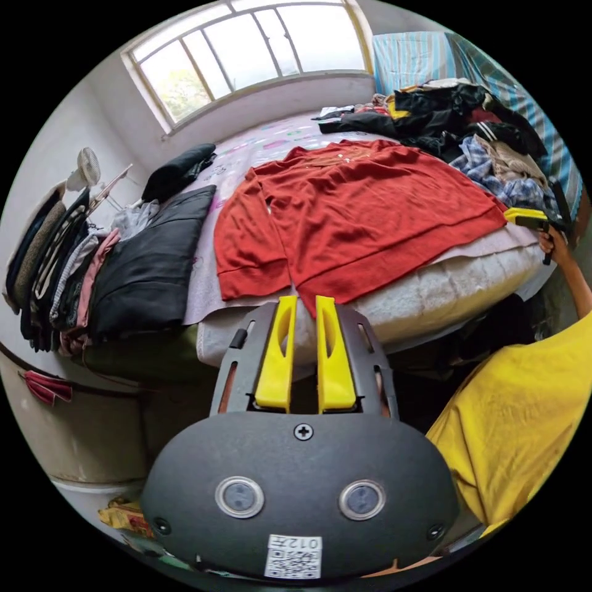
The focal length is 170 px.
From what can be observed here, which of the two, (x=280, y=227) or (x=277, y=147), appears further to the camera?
(x=277, y=147)

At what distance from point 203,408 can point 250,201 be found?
1.36 meters

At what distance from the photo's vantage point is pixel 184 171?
34.76 inches

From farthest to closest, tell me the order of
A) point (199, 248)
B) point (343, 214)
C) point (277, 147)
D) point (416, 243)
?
point (277, 147) → point (199, 248) → point (343, 214) → point (416, 243)

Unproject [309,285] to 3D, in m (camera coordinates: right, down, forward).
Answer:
(0.020, -0.026, 0.298)

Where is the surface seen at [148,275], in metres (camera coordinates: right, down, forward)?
(-0.372, -0.062, 0.338)

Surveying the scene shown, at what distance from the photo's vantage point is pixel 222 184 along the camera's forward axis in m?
0.72

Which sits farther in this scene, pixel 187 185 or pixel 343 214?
pixel 187 185

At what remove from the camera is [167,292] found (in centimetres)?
34.6

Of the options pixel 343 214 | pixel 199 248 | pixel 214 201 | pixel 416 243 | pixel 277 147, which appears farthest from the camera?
pixel 277 147

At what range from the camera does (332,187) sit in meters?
0.44

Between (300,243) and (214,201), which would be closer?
(300,243)

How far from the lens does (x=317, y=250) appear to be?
1.097 feet

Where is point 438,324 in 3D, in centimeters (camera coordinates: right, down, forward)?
(27.6, 4.7, 27.0)

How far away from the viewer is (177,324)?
335mm

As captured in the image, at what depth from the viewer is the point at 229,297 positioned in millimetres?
313

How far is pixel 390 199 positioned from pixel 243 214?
41.1 centimetres

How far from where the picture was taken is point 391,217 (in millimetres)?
340

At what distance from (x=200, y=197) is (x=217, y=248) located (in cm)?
40.7

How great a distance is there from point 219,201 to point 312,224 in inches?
19.44

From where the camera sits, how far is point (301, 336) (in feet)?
0.96

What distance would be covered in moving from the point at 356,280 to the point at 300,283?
0.10 metres

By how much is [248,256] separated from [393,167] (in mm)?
555
